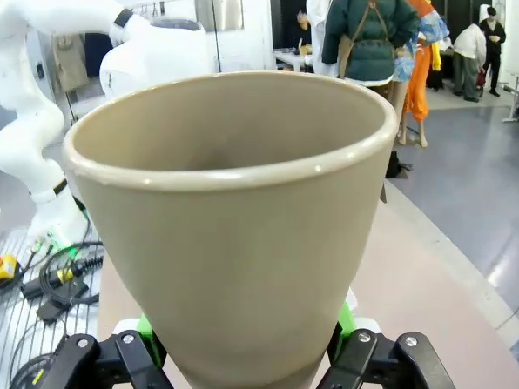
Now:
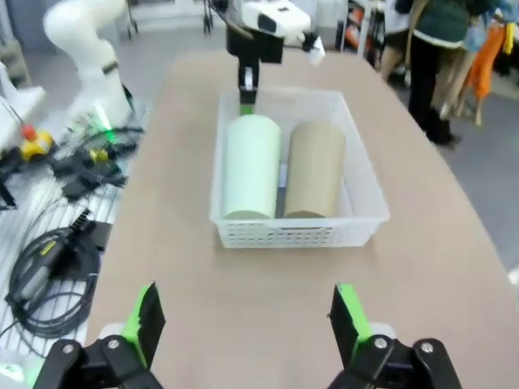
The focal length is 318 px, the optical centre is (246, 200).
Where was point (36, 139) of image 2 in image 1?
[1, 263]
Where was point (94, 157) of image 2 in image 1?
[60, 277]
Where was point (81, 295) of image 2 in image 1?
out of view
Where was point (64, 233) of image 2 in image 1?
[50, 359]
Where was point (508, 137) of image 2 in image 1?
[456, 151]
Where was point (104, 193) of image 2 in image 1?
[77, 313]
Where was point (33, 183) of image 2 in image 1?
[6, 308]
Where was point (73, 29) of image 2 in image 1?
[16, 152]
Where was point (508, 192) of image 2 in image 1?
[470, 204]
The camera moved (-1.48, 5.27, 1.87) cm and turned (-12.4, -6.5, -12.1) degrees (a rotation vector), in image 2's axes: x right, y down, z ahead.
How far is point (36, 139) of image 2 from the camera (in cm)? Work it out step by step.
Same point in image 1: (1, 263)
Lens distortion: too large to triangulate
Depth ≈ 72.1 cm
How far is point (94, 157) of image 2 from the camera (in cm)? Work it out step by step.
Same point in image 1: (60, 277)
Lens distortion: too large to triangulate
Depth ≈ 72.7 cm
